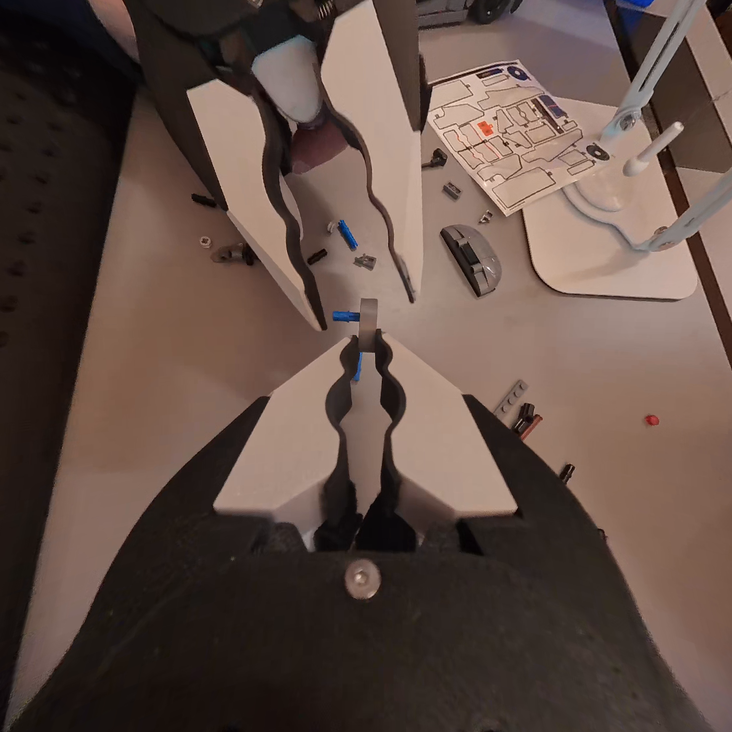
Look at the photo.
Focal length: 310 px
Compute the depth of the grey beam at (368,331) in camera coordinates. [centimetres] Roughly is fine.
14 cm
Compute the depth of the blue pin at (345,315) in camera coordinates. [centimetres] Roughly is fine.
15 cm
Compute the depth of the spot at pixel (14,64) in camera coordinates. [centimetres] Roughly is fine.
21 cm
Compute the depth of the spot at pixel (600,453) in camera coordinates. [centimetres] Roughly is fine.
23 cm
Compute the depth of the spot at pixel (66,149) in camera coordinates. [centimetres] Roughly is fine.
20 cm
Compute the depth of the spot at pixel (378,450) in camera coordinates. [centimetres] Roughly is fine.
20 cm
